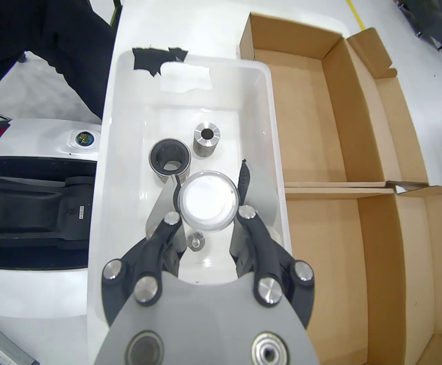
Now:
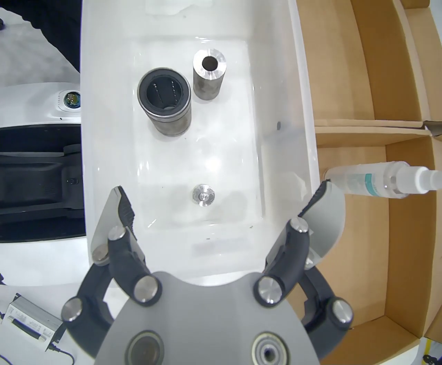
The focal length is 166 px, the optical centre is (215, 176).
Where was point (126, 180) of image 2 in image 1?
[128, 223]
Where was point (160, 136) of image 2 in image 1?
[162, 185]
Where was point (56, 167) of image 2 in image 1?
[56, 197]
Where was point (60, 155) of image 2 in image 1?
[61, 185]
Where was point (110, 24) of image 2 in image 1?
[131, 96]
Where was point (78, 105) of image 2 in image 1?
[89, 144]
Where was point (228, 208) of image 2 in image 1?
[216, 252]
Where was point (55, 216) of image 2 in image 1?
[45, 245]
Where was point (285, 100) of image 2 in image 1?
[264, 166]
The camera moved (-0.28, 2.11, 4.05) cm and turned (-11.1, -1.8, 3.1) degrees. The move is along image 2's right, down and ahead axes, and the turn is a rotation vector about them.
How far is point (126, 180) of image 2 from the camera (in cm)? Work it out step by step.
Match in image 1: (128, 223)
Lens distortion: small
Without the rotation = (128, 223) rotated by (11.1, 1.8, -3.1) degrees = (139, 193)
Disparity in x = 139 - 126 = 13 px
Pixels from centre = 139 - 215 = -76 px
Depth = (focal length * move right - pixels from centre * move ahead) / disparity = (166 * (-0.28) - (-76) * 4.05) / 13 = (-46.48 - (-307.8)) / 13 = 261.32 / 13 = 20.1 cm
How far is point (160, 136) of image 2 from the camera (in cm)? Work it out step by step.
Match in image 1: (162, 185)
Lens distortion: small
Without the rotation = (162, 185) rotated by (11.1, 1.8, -3.1) degrees = (167, 155)
Disparity in y = 155 - 136 = 19 px
Pixels from centre = 155 - 176 = -21 px
Depth = (focal length * move down - pixels from centre * move ahead) / disparity = (166 * 2.11 - (-21) * 4.05) / 19 = (350.26 - (-85.05)) / 19 = 435.31 / 19 = 22.9 cm
